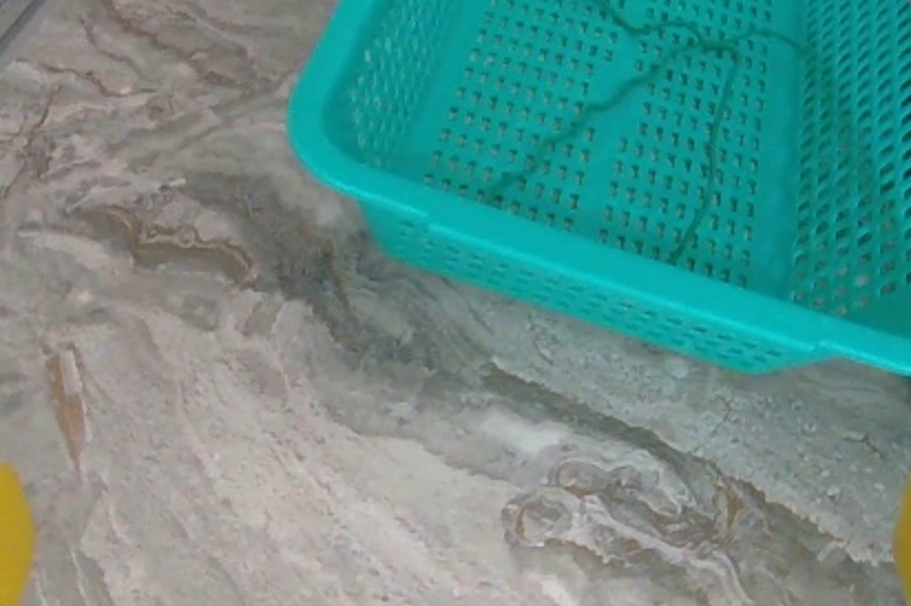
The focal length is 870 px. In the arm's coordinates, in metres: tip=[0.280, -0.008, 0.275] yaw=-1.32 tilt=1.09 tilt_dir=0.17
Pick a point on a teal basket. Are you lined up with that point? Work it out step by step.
Teal basket: pixel (622, 85)
Where the gripper would land if lowered straight down: below the image
Error right in the image ≈ 0.130 m
Error up in the image ≈ 0.307 m
Image right, in the arm's axes = (cos(yaw), sin(yaw)) = (cos(-1.32), sin(-1.32)) = (0.248, -0.969)
Image up, in the arm's axes = (-sin(yaw), cos(yaw)) = (0.969, 0.248)
Move = error right · image right + error up · image up = 0.130 · (0.248, -0.969) + 0.307 · (0.969, 0.248) = (0.330, -0.050) m
New position = tip + move = (0.280, -0.008) + (0.330, -0.050) = (0.610, -0.058) m
Length of the move = √(0.330² + (-0.050)²) = 0.334 m
Lined up (within 0.02 m)? 0.334 ≥ 0.02, so no
